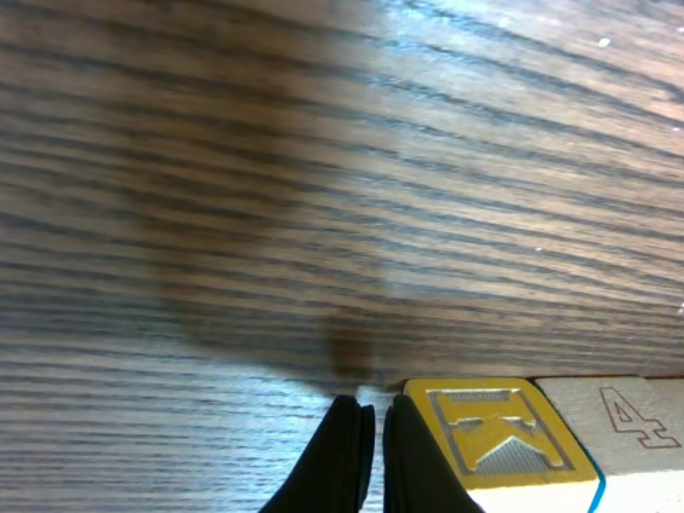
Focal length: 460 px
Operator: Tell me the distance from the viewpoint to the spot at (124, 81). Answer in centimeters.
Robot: 7.3
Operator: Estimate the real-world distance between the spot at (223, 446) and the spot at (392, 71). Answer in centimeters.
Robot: 8.6
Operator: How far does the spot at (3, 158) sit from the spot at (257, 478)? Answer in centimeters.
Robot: 8.3
